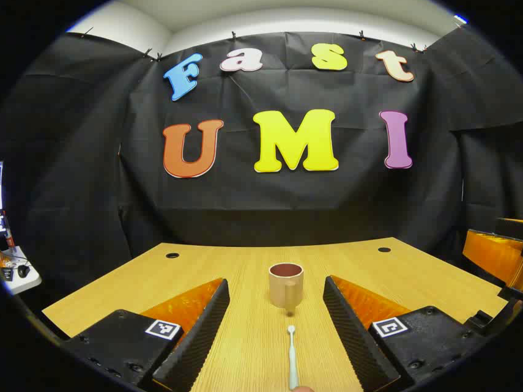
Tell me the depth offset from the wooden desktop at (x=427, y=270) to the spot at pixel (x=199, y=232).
39.2cm

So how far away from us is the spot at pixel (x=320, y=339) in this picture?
24.0cm

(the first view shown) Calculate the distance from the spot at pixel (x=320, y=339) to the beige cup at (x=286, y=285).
14.0cm

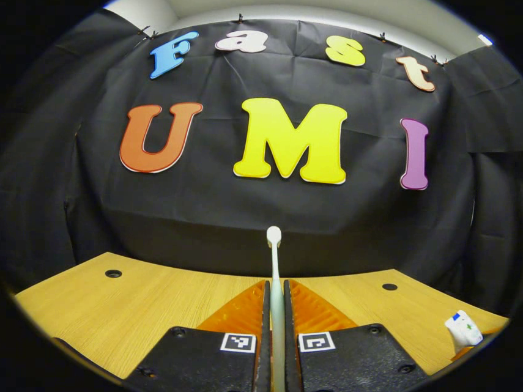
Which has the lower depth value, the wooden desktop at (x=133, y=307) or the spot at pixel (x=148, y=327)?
the spot at pixel (x=148, y=327)

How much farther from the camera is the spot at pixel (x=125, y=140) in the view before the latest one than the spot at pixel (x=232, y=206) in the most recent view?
24.3cm

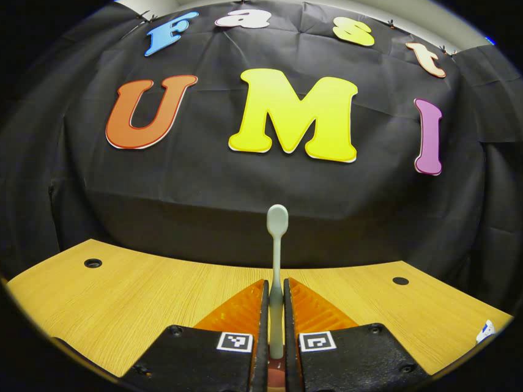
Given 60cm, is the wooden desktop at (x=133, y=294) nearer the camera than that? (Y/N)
Y

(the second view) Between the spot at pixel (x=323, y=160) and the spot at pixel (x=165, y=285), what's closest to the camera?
the spot at pixel (x=165, y=285)

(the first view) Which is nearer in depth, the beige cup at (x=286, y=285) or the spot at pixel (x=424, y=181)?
the beige cup at (x=286, y=285)

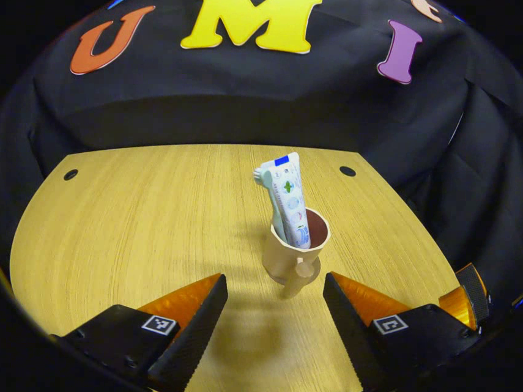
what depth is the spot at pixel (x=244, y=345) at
17.0cm

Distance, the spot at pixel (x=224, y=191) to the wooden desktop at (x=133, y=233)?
19.2cm

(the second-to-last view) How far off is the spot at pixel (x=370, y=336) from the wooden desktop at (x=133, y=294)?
39.8cm

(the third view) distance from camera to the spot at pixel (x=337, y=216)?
47.2cm

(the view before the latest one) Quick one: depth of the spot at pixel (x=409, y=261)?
51.0cm

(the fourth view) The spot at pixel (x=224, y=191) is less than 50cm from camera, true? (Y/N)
Y

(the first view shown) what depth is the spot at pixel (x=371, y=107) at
70.1cm

